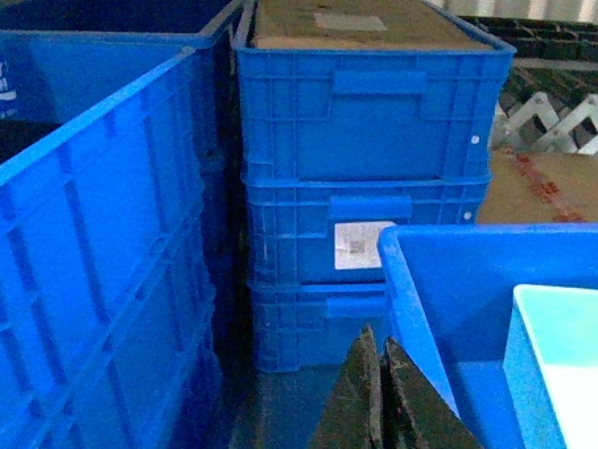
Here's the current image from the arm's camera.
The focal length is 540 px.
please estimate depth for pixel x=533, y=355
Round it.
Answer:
It's roughly 18 inches from the lens.
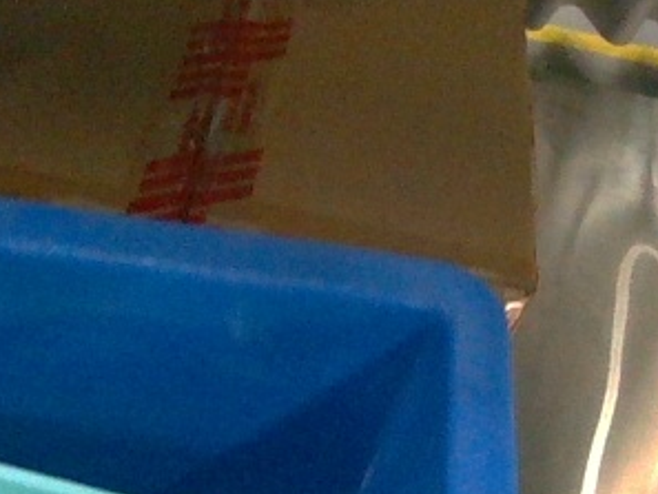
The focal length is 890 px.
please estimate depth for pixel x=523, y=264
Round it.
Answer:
It's roughly 20 inches from the lens.
